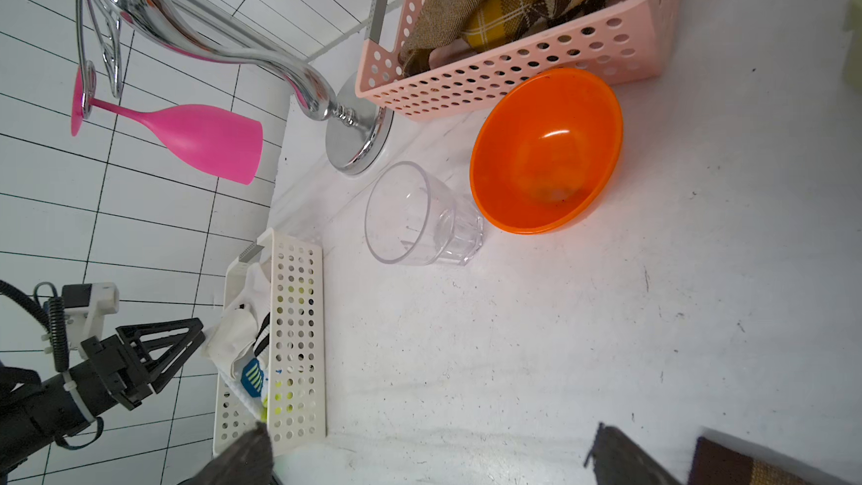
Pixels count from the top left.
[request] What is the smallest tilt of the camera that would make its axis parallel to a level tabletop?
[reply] 45°.
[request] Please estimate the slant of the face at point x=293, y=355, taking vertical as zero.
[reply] 4°.
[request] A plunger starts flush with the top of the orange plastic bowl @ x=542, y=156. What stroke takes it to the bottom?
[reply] 4.6 cm.
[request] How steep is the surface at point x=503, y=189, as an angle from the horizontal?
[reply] 61°.
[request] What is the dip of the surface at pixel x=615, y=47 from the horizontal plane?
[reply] 86°.
